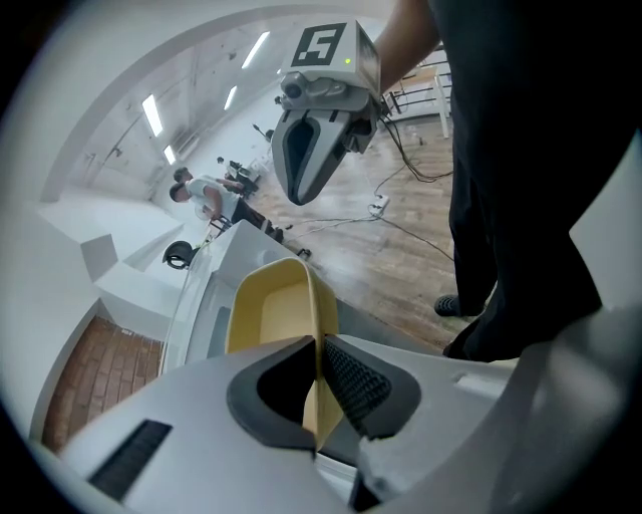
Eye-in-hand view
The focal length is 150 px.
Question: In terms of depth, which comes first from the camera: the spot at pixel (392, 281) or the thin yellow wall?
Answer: thin yellow wall

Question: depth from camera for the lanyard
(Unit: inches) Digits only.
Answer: not in the image

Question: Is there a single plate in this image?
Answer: nope

